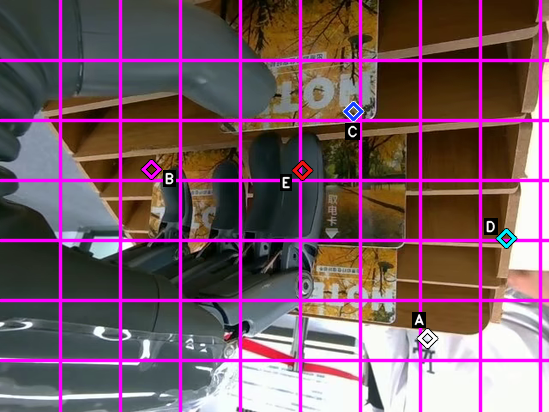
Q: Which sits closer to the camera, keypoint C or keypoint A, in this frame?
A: keypoint C
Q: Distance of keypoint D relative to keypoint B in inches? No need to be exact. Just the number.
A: 7
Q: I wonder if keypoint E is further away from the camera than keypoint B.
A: no
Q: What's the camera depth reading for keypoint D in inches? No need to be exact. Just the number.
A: 6
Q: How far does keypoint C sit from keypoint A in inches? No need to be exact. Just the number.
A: 39
